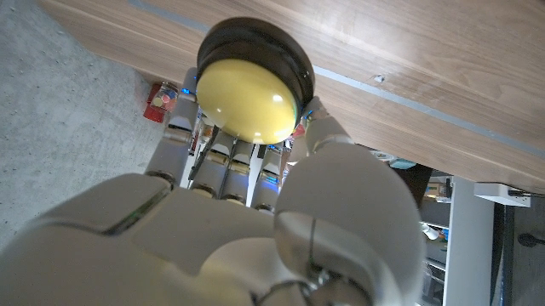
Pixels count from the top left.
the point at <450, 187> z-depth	57.5 in
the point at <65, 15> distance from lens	14.8 in
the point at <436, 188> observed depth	60.4 in
